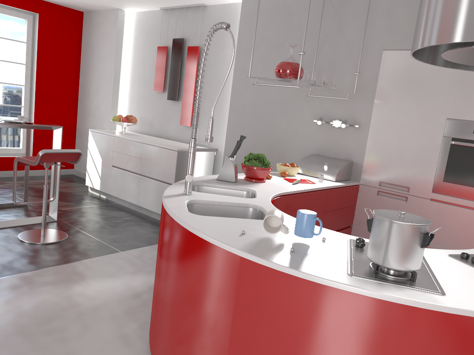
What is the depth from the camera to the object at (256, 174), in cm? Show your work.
Opposite edges: (241, 166), (271, 170)
Physical size across the view ≈ 22.1 cm
Size in the image = √((271 - 241)² + (170 - 166)²) = 30 px
Focal length ≈ 410 px
Depth = focal length · physical size / size in the image = 410 · 22.1 / 30 = 302.0 cm
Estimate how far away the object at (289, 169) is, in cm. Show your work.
Opposite edges: (276, 167), (298, 171)
Physical size across the view ≈ 19.4 cm
Size in the image = √((298 - 276)² + (171 - 167)²) = 22 px
Depth = focal length · physical size / size in the image = 410 · 19.4 / 22 = 361.5 cm
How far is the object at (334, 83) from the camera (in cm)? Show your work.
Opposite edges: (334, 75), (334, 89)
Physical size across the view ≈ 12.0 cm
Size in the image = 89 - 75 = 14 px
Depth = focal length · physical size / size in the image = 410 · 12.0 / 14 = 351.4 cm
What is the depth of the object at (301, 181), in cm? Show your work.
Opposite edges: (285, 180), (314, 182)
Physical size across the view ≈ 23.3 cm
Size in the image = √((314 - 285)² + (182 - 180)²) = 29 px
Depth = focal length · physical size / size in the image = 410 · 23.3 / 29 = 329.4 cm
